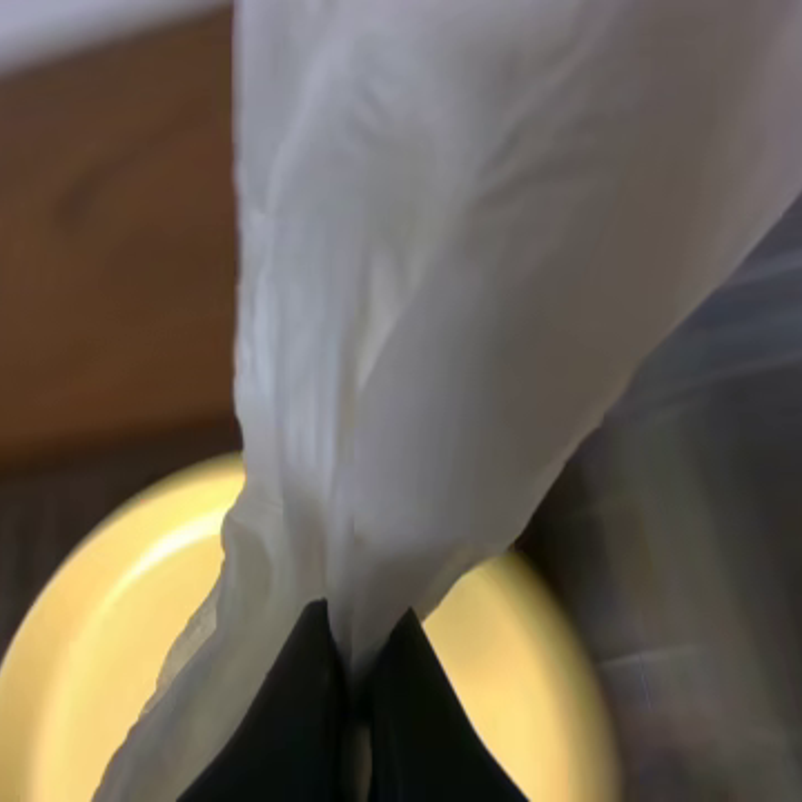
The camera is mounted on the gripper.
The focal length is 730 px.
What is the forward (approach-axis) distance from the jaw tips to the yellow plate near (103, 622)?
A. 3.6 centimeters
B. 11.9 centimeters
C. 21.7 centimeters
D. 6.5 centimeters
B.
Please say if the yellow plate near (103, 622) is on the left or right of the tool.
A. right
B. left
B.
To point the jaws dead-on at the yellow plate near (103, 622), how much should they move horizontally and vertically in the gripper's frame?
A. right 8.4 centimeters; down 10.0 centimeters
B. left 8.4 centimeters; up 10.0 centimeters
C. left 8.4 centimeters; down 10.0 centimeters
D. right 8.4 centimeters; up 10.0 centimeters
C.
